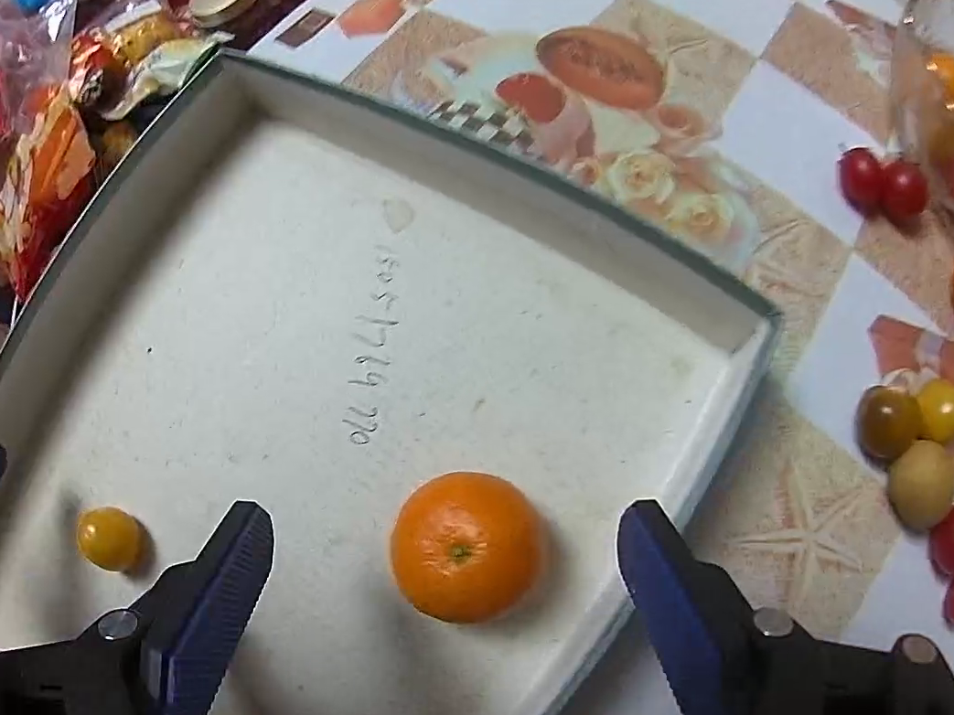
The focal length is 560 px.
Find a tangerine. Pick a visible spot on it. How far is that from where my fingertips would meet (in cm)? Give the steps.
Where the fingertips would meet: pixel (448, 520), depth ≈ 12.9 cm
Tangerine: pixel (465, 534), depth ≈ 12.5 cm
Forward = object depth − fingertip depth = 12.5 − 12.9 = -0.4 cm
Right of the fingertips ≈ 0.4 cm
Down from the fingertips ≈ 0.2 cm
Distance = √(forward² + right² + down²) = √((-0.4)² + 0.4² + 0.2²) = 0.6 cm
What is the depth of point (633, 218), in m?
0.14
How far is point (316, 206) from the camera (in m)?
0.19
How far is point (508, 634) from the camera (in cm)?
14.6
